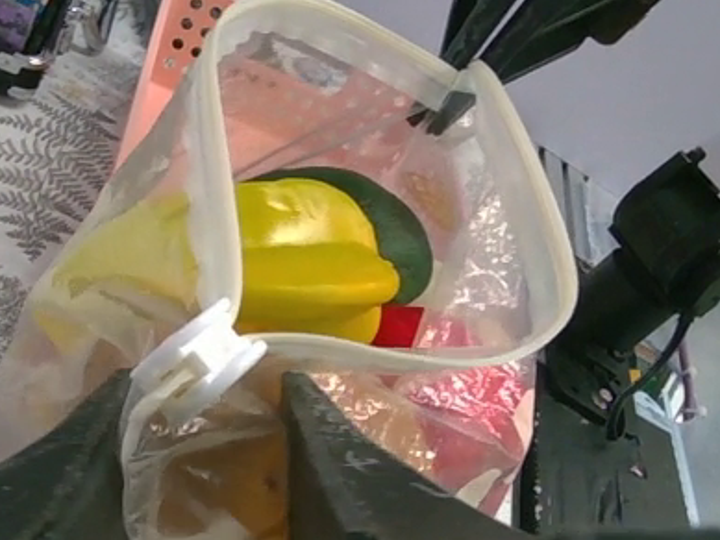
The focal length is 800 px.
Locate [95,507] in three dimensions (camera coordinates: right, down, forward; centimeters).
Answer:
(-2.8, 2.5, 8.0)

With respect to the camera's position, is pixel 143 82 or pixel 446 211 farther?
pixel 143 82

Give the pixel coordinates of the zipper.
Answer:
[321,4]

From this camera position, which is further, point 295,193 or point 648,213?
point 648,213

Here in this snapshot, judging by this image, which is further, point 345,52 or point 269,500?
point 345,52

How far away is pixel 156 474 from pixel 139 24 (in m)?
0.558

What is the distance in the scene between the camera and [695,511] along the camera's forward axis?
56.8cm

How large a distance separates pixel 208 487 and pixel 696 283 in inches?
19.80

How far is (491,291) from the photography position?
0.223m

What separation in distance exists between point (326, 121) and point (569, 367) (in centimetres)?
39.3

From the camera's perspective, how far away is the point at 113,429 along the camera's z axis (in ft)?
0.359

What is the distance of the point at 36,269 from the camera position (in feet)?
1.270

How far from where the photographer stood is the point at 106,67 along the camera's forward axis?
553mm

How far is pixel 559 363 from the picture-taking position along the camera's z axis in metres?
0.590

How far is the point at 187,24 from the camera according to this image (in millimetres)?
538

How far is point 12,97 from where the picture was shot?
1.536ft

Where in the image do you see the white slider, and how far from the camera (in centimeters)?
(200, 355), 12.7 centimeters

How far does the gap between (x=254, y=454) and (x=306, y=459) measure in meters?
0.041

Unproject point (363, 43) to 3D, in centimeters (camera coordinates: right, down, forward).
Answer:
(0.0, -6.5, 23.3)
